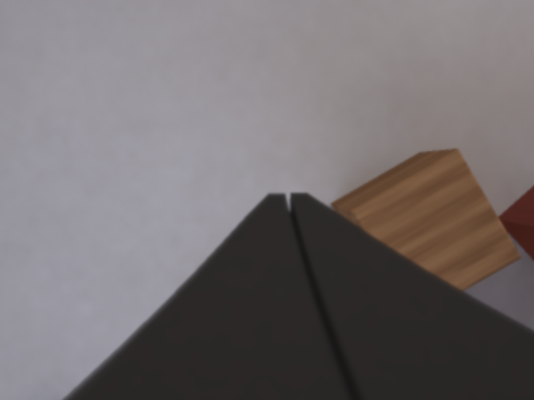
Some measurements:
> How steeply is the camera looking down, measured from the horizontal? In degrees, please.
86
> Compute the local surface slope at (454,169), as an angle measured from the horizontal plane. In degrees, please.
0
